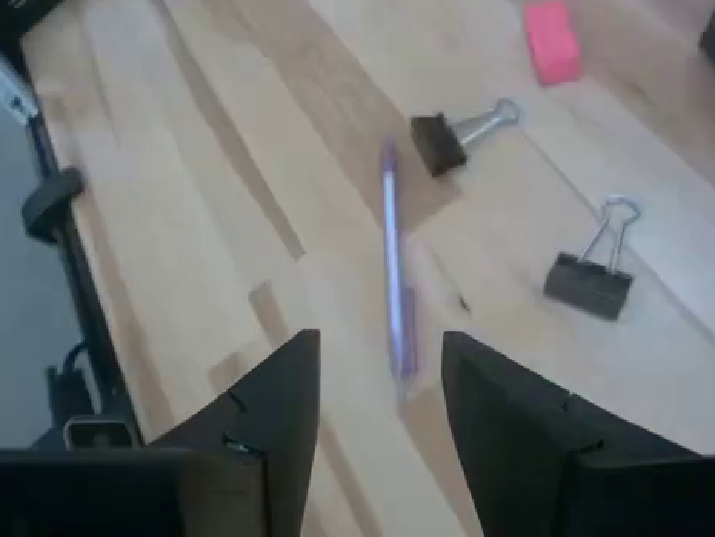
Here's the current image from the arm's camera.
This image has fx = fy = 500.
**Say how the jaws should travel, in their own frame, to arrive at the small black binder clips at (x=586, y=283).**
right: 99 mm, then down: 29 mm, then forward: 103 mm

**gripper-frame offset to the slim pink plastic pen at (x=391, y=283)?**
right: 18 mm, then down: 44 mm, then forward: 140 mm

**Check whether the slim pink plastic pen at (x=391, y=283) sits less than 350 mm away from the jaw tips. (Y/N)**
Y

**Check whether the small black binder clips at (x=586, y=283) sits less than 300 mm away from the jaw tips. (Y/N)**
Y

